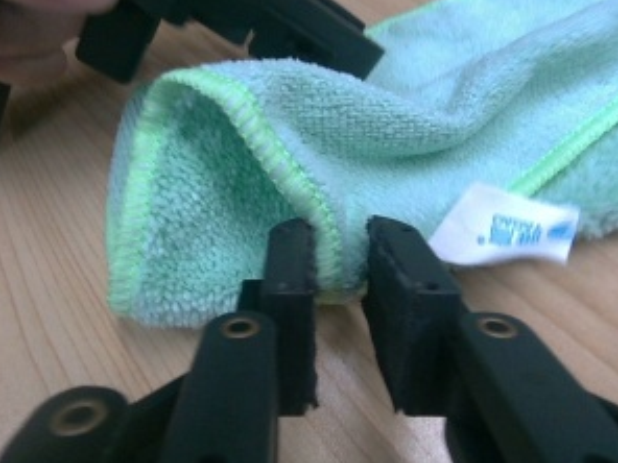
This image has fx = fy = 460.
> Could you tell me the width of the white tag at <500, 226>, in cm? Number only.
1.5
